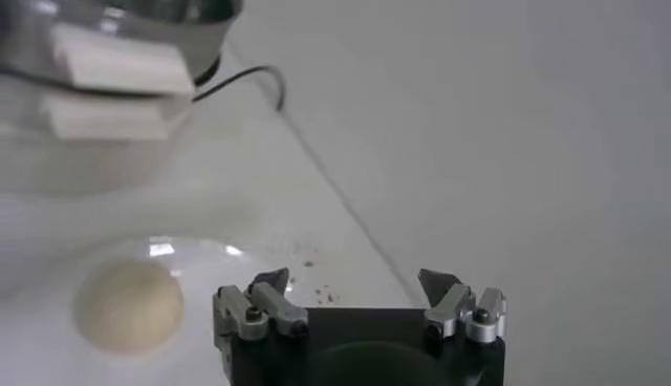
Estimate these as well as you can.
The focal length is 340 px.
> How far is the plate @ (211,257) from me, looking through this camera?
36.0 cm
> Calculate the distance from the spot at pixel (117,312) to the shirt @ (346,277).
I can't find the shirt in this picture.
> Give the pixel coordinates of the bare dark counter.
I can't find the bare dark counter in this picture.
